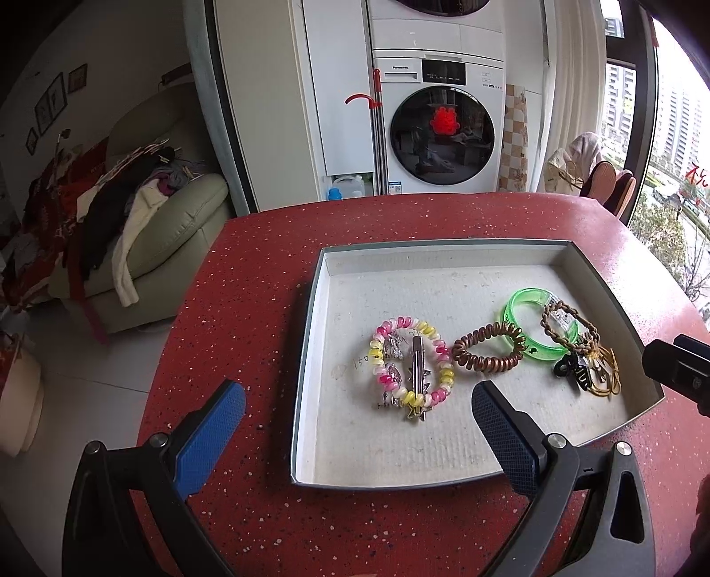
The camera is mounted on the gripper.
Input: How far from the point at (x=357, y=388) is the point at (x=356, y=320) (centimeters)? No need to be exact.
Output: 7
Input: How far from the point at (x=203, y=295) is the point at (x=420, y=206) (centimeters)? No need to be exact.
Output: 32
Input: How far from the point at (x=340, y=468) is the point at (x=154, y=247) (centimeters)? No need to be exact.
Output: 87
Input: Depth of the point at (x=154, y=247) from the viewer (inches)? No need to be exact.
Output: 27
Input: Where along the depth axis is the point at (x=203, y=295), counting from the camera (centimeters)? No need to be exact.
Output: 29
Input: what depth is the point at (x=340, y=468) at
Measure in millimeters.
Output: 153
